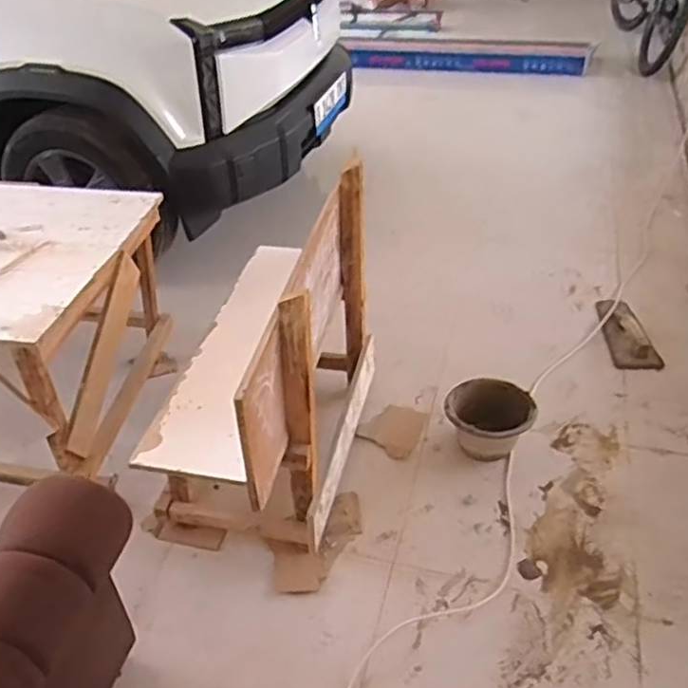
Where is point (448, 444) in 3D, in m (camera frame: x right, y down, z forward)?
(0.332, 0.325, 2.193)

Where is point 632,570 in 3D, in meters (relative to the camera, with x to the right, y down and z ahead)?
(0.760, 0.602, 1.816)

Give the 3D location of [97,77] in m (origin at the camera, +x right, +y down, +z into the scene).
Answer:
(-0.908, -0.973, 2.540)

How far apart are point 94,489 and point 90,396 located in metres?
0.784

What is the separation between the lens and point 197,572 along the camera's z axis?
5.985 feet

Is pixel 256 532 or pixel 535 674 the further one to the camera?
pixel 256 532

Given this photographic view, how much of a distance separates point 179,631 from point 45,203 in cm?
146.3

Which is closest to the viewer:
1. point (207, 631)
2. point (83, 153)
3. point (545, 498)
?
point (207, 631)

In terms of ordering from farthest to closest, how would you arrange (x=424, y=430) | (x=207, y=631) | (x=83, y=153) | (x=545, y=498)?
1. (x=83, y=153)
2. (x=424, y=430)
3. (x=545, y=498)
4. (x=207, y=631)

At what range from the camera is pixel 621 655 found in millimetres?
1612

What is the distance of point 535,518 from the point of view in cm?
194.2

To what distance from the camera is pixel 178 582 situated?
1.802m

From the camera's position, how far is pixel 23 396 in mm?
1692

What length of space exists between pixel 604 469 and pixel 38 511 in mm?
1601

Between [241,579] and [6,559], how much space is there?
876mm

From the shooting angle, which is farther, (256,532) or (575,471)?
(575,471)

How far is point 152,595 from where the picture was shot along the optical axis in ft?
5.802

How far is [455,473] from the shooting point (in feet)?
6.939

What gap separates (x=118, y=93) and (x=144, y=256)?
68.6 centimetres

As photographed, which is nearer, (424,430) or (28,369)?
(28,369)

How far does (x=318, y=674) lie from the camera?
1584 millimetres

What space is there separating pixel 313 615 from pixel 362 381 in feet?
2.568

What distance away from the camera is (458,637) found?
64.85 inches
